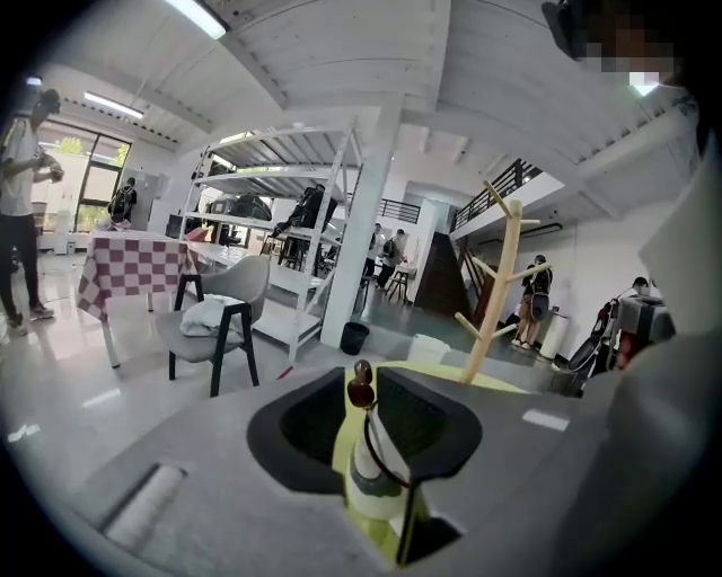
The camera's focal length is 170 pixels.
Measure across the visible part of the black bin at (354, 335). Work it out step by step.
Physical size ≈ 33.5 cm
Opposite edges: (345, 352), (359, 324)
Apparent size = √((359 - 345)² + (352 - 324)²) = 31 px
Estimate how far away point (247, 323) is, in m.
0.667
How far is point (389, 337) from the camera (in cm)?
204.4
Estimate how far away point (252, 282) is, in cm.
88.1
